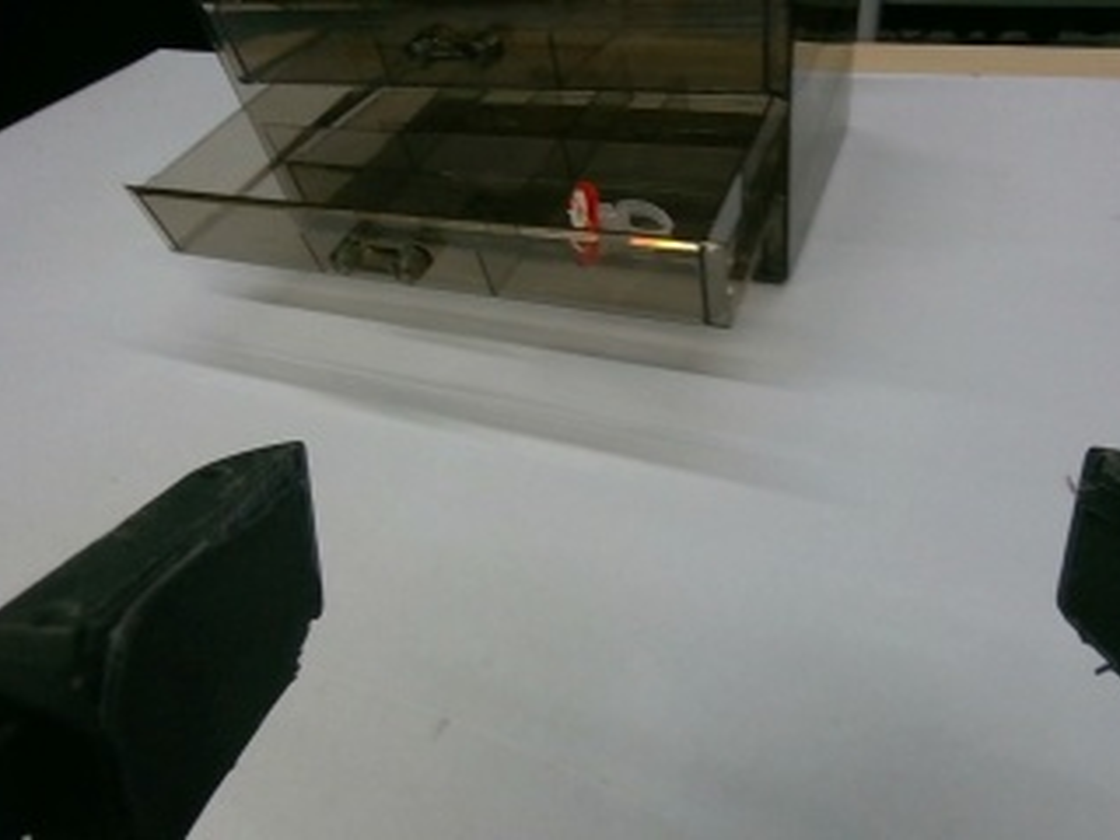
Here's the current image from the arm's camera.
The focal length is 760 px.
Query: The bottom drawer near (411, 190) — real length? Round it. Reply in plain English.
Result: 23 centimetres, roughly.
